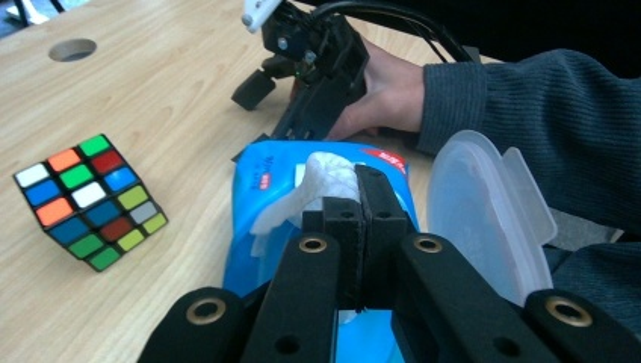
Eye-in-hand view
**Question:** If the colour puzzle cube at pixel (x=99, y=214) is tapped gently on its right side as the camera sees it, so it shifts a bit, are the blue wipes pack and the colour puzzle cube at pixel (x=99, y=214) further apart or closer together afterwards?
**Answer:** further apart

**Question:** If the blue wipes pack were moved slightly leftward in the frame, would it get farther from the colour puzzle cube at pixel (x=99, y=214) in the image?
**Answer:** no

